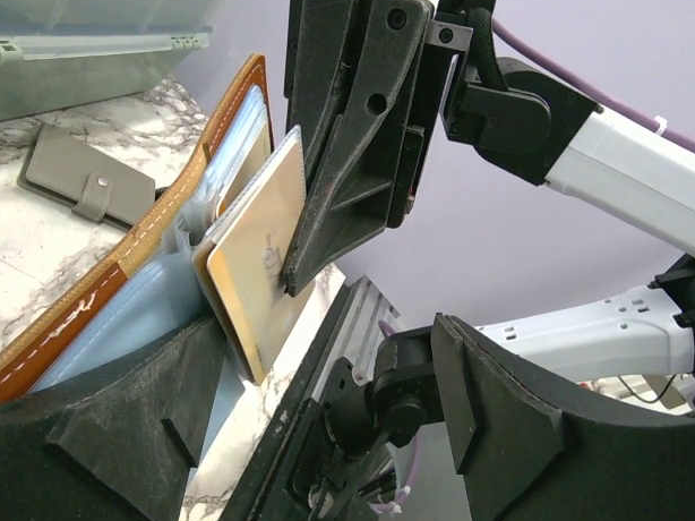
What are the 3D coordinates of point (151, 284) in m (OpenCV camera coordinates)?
(-0.048, 0.006, 0.108)

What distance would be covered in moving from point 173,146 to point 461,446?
1.713 ft

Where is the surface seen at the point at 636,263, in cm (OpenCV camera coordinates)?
(40.4, 0.4, 61.5)

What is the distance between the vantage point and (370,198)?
8.48 inches

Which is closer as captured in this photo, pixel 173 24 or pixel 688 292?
pixel 688 292

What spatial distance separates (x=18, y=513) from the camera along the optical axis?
0.060m

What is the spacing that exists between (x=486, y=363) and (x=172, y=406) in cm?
7.5

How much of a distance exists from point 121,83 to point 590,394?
0.525 meters

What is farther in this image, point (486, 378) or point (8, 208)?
point (8, 208)

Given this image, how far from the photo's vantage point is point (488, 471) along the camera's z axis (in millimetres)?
95

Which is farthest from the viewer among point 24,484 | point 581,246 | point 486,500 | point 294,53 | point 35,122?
point 581,246

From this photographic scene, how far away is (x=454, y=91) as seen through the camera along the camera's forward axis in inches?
9.63

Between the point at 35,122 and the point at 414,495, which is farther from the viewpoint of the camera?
the point at 414,495

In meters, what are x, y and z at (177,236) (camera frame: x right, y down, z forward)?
(-0.044, -0.006, 0.115)

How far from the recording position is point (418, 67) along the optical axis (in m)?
0.187

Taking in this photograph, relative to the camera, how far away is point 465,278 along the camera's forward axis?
2.273ft

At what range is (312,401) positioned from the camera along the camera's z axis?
1.551ft

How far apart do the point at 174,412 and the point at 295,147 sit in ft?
0.283

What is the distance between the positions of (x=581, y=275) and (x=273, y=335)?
600mm

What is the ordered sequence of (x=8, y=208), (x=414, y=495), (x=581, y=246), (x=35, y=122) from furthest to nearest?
(x=581, y=246)
(x=414, y=495)
(x=35, y=122)
(x=8, y=208)

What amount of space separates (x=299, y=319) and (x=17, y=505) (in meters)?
0.483

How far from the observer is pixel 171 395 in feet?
0.344

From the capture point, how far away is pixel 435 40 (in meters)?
0.189
